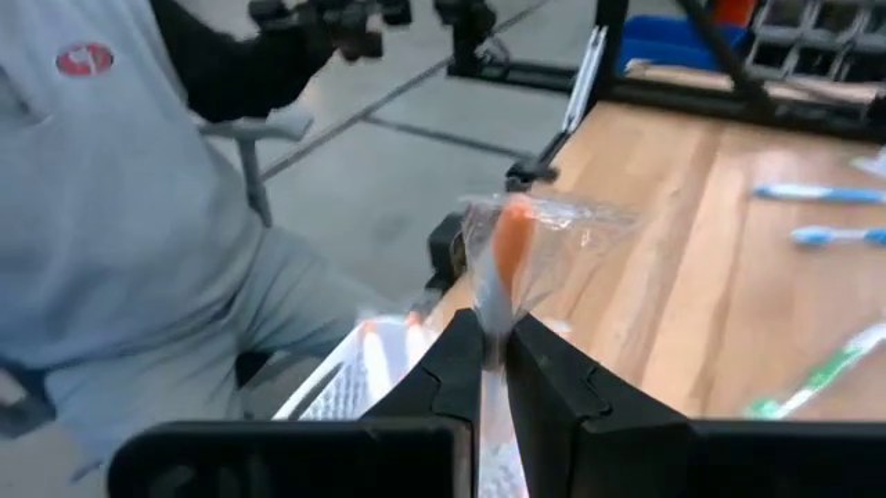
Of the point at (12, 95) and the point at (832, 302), the point at (832, 302) is lower.
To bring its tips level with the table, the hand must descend 24 cm.
